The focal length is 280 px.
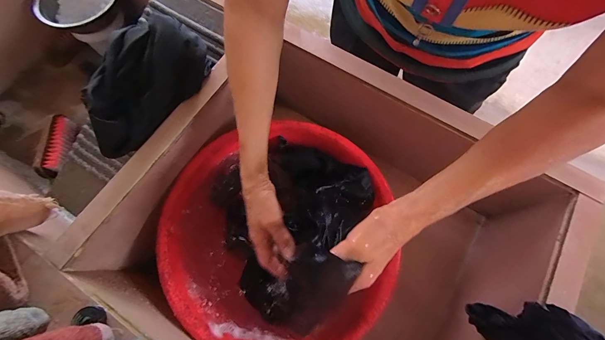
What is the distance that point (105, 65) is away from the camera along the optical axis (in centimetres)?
38.3

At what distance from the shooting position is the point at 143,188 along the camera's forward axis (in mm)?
403

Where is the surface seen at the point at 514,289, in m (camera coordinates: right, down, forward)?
(0.352, 0.198, 0.468)

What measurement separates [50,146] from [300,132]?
50.4cm

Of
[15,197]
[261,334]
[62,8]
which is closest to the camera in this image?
[15,197]

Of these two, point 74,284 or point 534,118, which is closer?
point 534,118

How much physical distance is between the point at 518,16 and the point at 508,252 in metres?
0.443

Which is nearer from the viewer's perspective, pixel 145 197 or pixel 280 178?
pixel 145 197

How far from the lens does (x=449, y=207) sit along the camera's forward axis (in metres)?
0.273

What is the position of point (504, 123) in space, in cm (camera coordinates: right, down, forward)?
(21.2, -4.9, 29.6)

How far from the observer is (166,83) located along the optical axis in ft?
1.302

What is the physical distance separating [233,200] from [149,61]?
24.2 centimetres

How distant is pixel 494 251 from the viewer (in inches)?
21.02

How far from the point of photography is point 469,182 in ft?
0.919

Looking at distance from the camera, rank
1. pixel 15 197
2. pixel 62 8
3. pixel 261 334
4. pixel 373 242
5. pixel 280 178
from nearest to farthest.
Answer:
pixel 373 242, pixel 15 197, pixel 261 334, pixel 280 178, pixel 62 8

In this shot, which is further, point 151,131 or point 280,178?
point 280,178

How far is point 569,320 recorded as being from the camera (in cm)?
28.8

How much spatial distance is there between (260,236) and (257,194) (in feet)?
0.194

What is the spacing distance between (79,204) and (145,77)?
30.9cm

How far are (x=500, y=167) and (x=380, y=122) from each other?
260mm

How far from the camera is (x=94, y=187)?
52.8 cm

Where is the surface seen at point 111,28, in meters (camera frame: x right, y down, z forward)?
(-0.425, -0.315, 0.629)

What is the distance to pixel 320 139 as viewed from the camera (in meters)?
0.495
